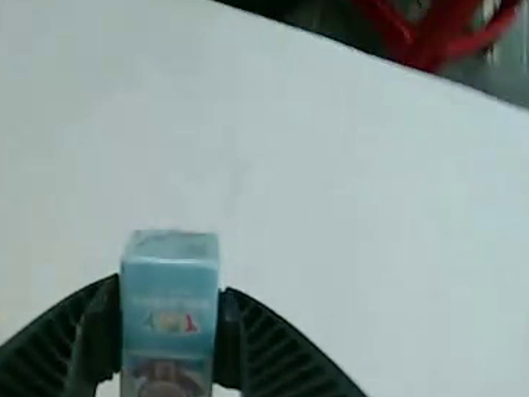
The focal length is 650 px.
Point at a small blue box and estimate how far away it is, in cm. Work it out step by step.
Pixel: (169, 348)
Endpoints: (119, 386), (211, 386)
Size in the image = 211 - 119 = 92 px
Actual size: about 1.9 cm
Depth = focal length * actual size / size in the image = 650 * 1.9 / 92 = 13.4 cm
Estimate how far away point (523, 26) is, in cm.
152.4
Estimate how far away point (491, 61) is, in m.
1.47
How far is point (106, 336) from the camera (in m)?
0.13
